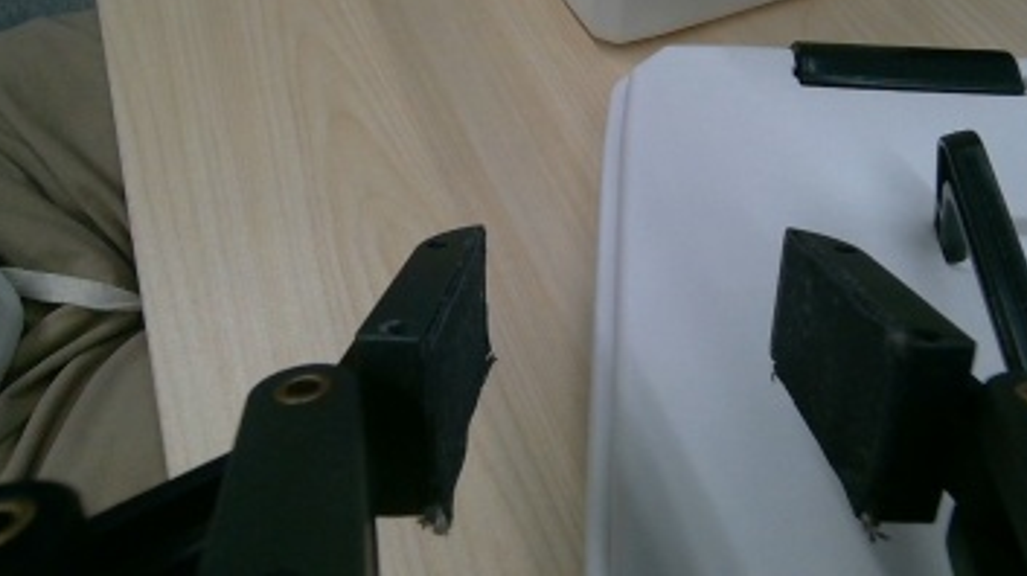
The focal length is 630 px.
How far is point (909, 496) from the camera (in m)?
0.07
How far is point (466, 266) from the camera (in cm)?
9.3
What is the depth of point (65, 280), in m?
0.28
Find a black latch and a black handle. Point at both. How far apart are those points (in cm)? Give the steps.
Black latch: pixel (903, 68), depth: about 19.0 cm
Black handle: pixel (987, 240), depth: about 9.9 cm
Difference in the image plane: about 6.1 cm
Depth difference = 19.0 - 9.9 = 9.1 cm
Straight-line distance = sqrt(difference in the image plane^2 + depth difference^2) = sqrt(6.1^2 + 9.1^2) = 11.0 cm
